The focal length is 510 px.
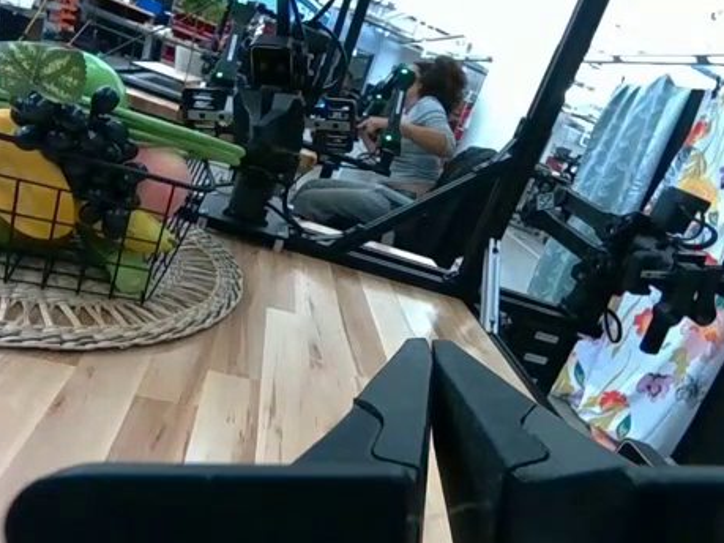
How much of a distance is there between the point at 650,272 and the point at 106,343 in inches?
29.97

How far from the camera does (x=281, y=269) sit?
66.8 cm

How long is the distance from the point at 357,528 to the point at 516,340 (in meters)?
0.86

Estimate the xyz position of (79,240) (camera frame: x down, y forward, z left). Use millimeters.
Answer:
(-26, 447, 240)

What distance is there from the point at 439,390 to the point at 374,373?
0.42 meters

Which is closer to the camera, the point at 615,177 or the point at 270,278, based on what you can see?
the point at 270,278

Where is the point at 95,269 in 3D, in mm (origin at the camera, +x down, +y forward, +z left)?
(-2, 477, 242)

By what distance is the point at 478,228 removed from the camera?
2.558 feet

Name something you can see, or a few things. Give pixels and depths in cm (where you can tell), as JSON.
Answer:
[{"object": "leaf", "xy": [41, 67], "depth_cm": 34.6}, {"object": "person", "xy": [426, 104]}, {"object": "yellow fruit", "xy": [5, 168], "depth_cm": 38.4}, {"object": "round woven mat", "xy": [120, 310], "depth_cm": 44.5}]

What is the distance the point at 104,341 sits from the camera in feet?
1.30

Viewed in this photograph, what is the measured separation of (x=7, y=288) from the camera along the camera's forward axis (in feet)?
1.36

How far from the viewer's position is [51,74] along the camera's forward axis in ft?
1.14

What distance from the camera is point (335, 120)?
590 mm

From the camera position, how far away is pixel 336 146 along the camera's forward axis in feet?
1.97

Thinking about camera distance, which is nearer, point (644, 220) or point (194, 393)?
point (194, 393)

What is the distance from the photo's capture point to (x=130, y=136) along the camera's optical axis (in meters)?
0.42

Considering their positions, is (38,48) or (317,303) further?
(317,303)

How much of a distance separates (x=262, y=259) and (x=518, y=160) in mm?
395
